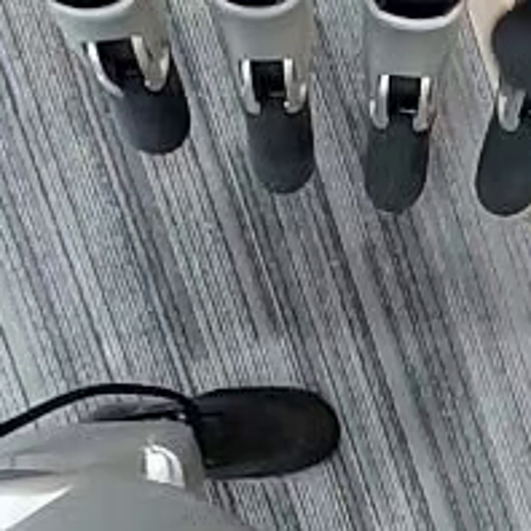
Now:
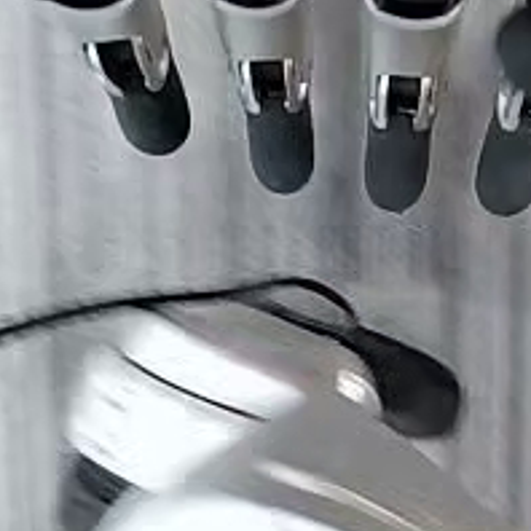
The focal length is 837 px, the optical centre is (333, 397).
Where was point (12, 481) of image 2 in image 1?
out of view
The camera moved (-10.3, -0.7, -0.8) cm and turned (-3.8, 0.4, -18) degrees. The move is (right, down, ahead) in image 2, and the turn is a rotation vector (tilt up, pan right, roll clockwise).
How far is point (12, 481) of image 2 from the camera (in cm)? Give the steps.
In image 1: out of view, so can't triangulate
Depth: about 61.8 cm
